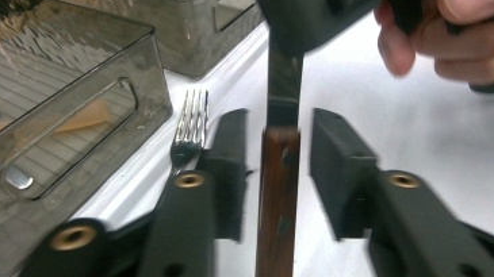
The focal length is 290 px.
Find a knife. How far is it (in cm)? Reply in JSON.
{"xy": [279, 176], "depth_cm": 8.6}
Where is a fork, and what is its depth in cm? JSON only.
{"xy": [190, 130], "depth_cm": 23.2}
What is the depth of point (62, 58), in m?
0.285
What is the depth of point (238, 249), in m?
0.169
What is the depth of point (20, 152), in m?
0.137
